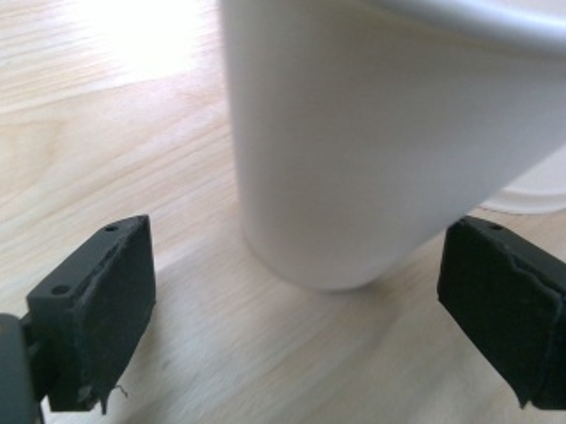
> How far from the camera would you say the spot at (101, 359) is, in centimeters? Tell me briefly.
Relative to the camera, the spot at (101, 359) sits at a depth of 6 centimeters.
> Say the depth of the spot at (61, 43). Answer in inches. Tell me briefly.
The camera sees the spot at (61, 43) at a depth of 6 inches.
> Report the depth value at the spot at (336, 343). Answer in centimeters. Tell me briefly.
The range from the camera to the spot at (336, 343) is 11 centimeters.
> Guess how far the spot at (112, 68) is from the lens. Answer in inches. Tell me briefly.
Relative to the camera, the spot at (112, 68) sits at a depth of 6 inches.
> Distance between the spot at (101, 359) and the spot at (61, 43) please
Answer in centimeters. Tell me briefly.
Measured in 3D, the distance from the spot at (101, 359) to the spot at (61, 43) is 15 centimeters.
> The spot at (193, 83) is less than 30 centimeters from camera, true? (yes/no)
yes
